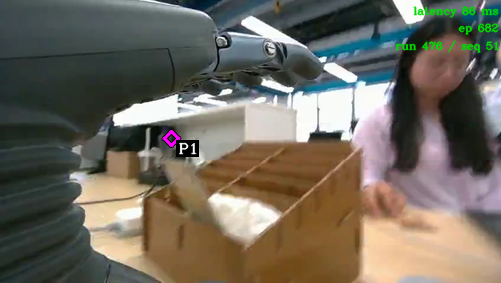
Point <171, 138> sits 115 centimetres from the camera.
